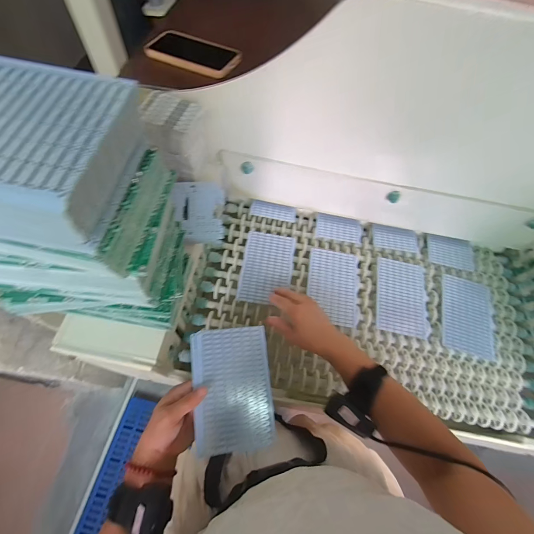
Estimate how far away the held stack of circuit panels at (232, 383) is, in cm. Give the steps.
Edge pixels: (227, 328), (238, 453)
Physical size ≈ 18.2 cm
Size in pixels = √((238 - 227)² + (453 - 328)²) = 125 px
Focal length ≈ 290 px
Distance = focal length · physical size / size in pixels = 290 · 18.2 / 125 = 42.2 cm
